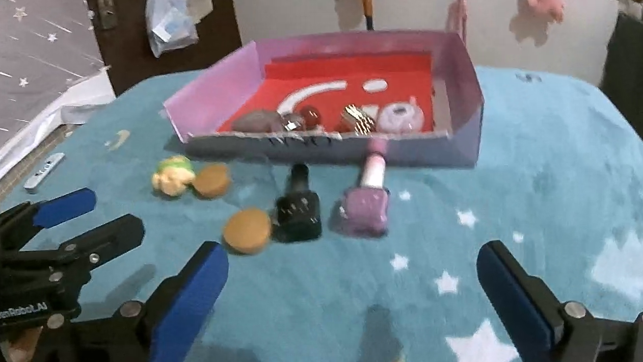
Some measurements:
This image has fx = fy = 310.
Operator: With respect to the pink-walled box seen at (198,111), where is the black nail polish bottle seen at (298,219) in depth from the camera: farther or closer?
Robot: Closer.
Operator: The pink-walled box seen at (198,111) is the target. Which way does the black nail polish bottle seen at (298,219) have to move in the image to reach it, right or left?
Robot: Left.
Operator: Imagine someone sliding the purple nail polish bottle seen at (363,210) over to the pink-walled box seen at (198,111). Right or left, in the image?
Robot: Left.
